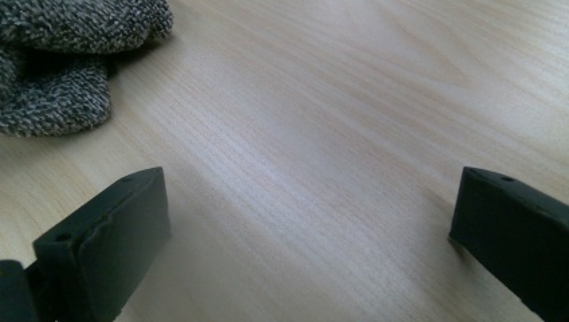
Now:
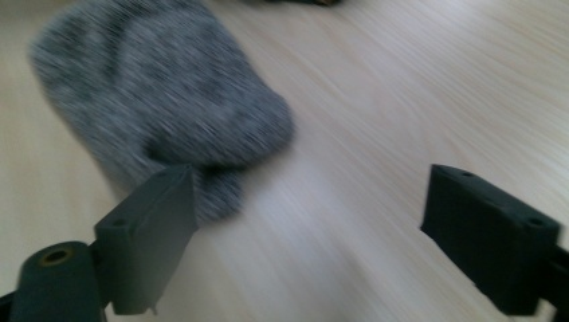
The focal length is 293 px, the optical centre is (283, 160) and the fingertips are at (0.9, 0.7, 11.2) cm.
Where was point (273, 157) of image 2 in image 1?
[151, 52]
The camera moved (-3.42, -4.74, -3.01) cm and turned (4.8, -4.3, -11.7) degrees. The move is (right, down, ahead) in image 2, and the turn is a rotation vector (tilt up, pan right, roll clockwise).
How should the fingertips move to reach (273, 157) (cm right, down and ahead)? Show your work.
Match in image 1: (151, 52)
Lens distortion: small
With the camera's turn undone = (151, 52) rotated by (-4.8, 4.3, 11.7) degrees = (200, 61)
Parallax in y = 61 − 157 = -96 px
Pixels from centre = 61 − 160 = -99 px
Depth = (focal length × move down − pixels from centre × move ahead) / parallax = (293 × (-4.74) − (-99) × (-3.01)) / (-96) = (-1388.82 − 297.99) / (-96) = -1686.81 / (-96) = 17.6 cm
Right of the camera = (x − centre x) × depth / focal length = (273 − 283) × 17.6 / 293 = -0.6 cm
Down from the camera = (y − centre y) × depth / focal length = (157 − 160) × 17.6 / 293 = -0.2 cm
From the fingertips = (right, down, depth) − fingertips = (-0.6, -0.2, 17.6) − (0.9, 0.7, 11.2) = (-1.5, -0.9, 6.4) cm
Between the fingers? no
